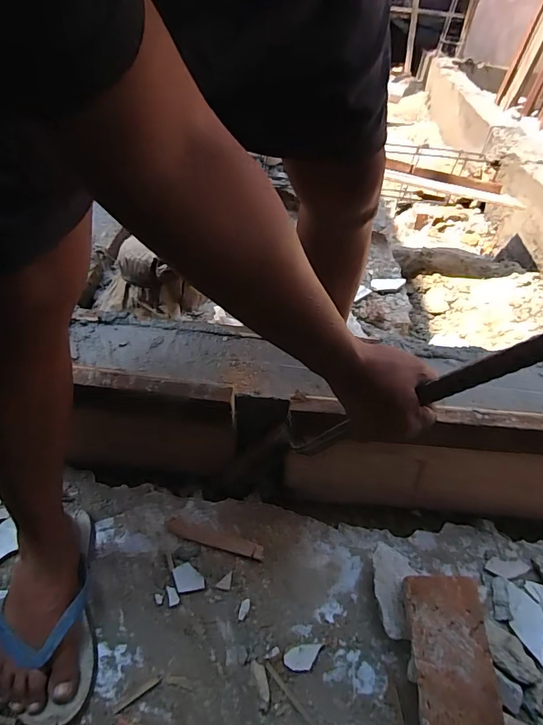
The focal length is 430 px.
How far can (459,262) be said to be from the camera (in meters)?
1.51

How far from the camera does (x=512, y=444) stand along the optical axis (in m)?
0.58

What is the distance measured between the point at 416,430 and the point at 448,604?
30.7cm

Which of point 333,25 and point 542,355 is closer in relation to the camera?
point 542,355

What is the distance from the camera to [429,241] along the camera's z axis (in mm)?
1761

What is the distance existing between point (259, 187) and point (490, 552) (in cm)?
69.2

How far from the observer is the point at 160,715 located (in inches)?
20.09

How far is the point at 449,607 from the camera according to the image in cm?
54.6

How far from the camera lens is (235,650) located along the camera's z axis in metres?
0.56

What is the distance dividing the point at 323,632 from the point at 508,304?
3.416ft

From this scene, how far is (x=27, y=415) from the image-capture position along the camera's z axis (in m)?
0.45

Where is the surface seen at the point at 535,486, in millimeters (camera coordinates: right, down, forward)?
(445, 210, 722)

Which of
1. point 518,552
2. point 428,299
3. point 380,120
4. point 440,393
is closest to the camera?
point 440,393

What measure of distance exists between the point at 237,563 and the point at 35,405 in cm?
37.6

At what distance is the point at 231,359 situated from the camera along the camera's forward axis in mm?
682

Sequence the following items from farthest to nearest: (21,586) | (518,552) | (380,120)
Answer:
(518,552) > (21,586) > (380,120)

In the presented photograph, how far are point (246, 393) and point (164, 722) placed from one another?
0.41 meters

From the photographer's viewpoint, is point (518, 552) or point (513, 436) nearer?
point (513, 436)

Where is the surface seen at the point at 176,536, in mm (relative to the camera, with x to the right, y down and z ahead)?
(-147, 269, 661)

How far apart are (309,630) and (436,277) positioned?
46.80 inches

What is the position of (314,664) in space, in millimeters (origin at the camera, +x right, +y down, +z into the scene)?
(56, 393, 557)

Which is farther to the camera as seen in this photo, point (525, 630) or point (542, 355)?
point (525, 630)

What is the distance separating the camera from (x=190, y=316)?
1.10 m
